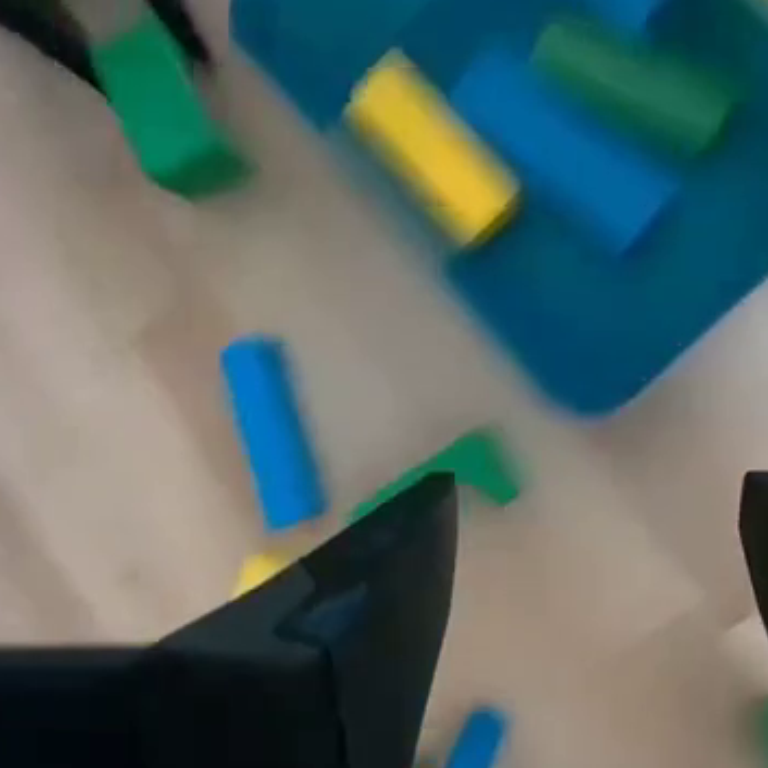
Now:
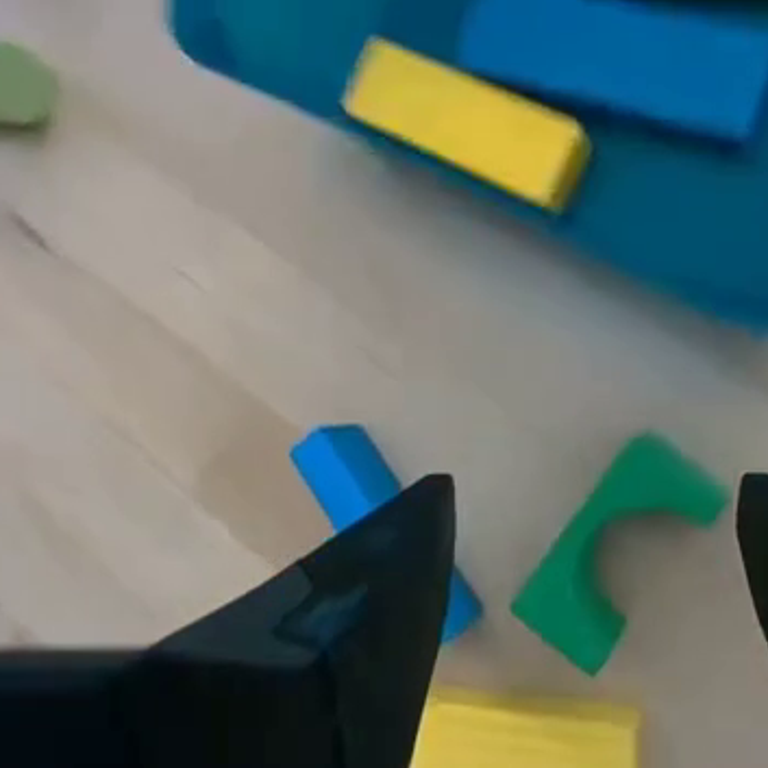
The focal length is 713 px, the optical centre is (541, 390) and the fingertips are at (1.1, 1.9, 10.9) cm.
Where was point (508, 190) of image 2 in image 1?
[448, 217]
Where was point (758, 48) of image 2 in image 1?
[657, 189]
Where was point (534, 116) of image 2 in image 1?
[487, 170]
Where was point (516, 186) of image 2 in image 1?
[455, 217]
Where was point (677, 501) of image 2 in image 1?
[486, 485]
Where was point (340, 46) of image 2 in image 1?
[364, 49]
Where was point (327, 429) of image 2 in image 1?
[257, 344]
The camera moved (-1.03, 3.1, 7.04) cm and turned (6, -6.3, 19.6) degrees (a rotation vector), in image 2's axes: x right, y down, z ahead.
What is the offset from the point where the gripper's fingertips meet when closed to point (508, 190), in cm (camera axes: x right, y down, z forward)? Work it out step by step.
In image 1: (448, 217)
Lens distortion: small
Without the rotation = (448, 217) rotated by (-6, 6.3, -19.6) degrees = (488, 321)
Disparity in y = 321 - 190 = 131 px
Pixels from centre = 321 - 390 = -69 px
Depth = (focal length * move down - pixels from centre * move ahead) / disparity = (713 * 3.1 - (-69) * 7.04) / 131 = (2210.3 - (-485.76)) / 131 = 2696.06 / 131 = 20.6 cm
Right of the camera = (x - centre x) * depth / focal length = (508 - 541) * 20.6 / 713 = -1.0 cm
Down from the camera = (y - centre y) * depth / focal length = (190 - 390) * 20.6 / 713 = -5.8 cm
Offset = (right, down, depth) - fingertips = (-1.0, -5.8, 20.6) - (1.1, 1.9, 10.9) = (-2.1, -7.7, 9.7) cm
Between the fingers? no
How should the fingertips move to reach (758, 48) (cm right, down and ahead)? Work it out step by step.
In image 1: (657, 189)
Lens distortion: small
Without the rotation = (657, 189) rotated by (-6, 6.3, -19.6) degrees = (672, 223)
Disparity in y = 223 - 48 = 175 px
Pixels from centre = 223 - 390 = -167 px
Depth = (focal length * move down - pixels from centre * move ahead) / disparity = (713 * 3.1 - (-167) * 7.04) / 175 = (2210.3 - (-1175.68)) / 175 = 3385.98 / 175 = 19.3 cm
Right of the camera = (x - centre x) * depth / focal length = (758 - 541) * 19.3 / 713 = 5.9 cm
Down from the camera = (y - centre y) * depth / focal length = (48 - 390) * 19.3 / 713 = -9.3 cm
Offset = (right, down, depth) - fingertips = (5.9, -9.3, 19.3) - (1.1, 1.9, 10.9) = (4.8, -11.2, 8.4) cm
Between the fingers? no
